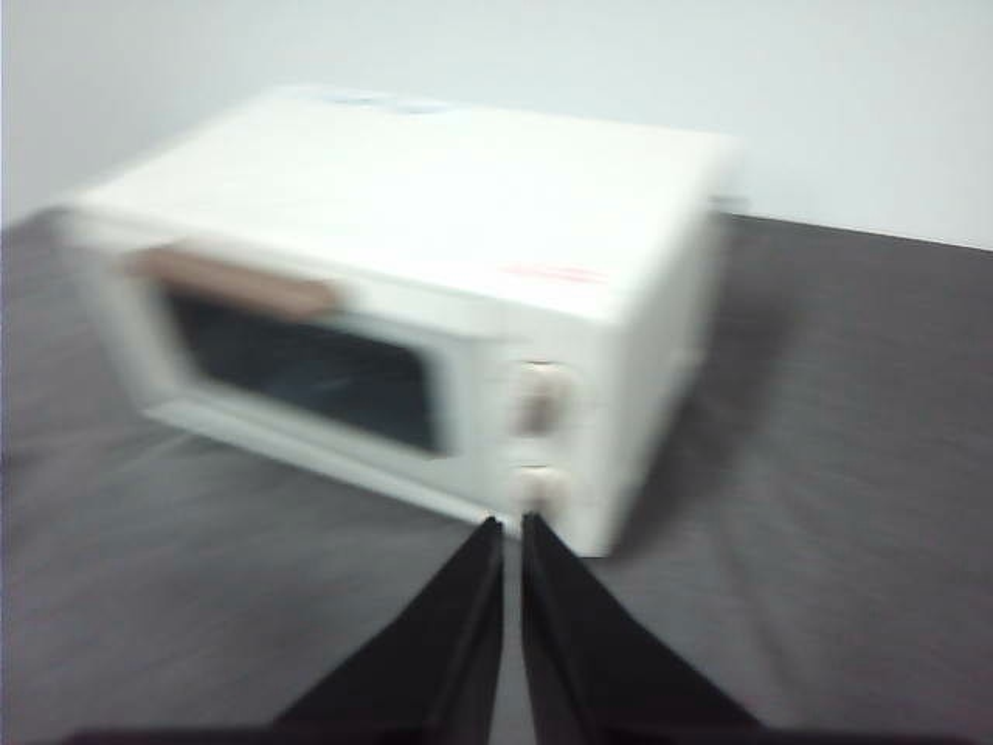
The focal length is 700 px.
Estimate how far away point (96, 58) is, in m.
0.99
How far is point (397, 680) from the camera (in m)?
0.07
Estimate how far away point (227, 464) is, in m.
0.53
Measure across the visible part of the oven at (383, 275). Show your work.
True span ≈ 27.4 cm
Endpoints: (347, 481), (415, 101)
Span in the image = √((415 - 347)² + (481 - 101)²) = 386 px
